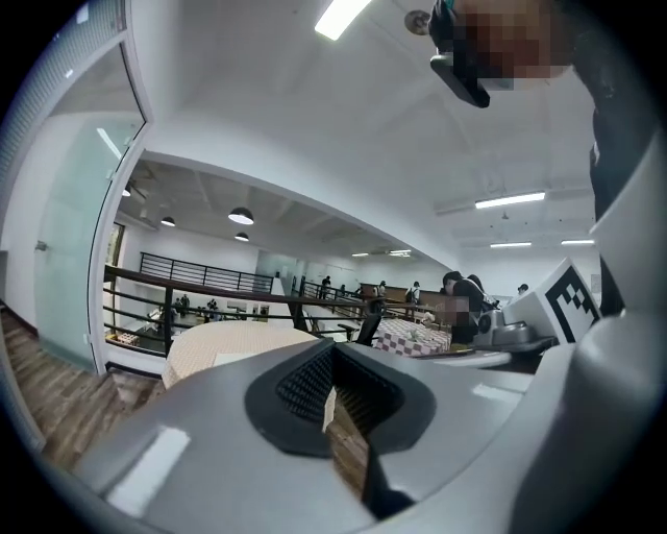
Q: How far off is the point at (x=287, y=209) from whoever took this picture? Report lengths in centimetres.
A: 607.2 centimetres
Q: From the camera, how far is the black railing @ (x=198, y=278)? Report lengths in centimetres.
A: 594.0 centimetres
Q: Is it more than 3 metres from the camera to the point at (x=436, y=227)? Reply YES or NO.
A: YES
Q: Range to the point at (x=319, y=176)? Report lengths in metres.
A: 2.049 metres
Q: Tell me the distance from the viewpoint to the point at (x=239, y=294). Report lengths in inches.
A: 59.3 inches
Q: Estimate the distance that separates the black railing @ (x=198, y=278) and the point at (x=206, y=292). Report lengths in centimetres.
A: 678.3 centimetres
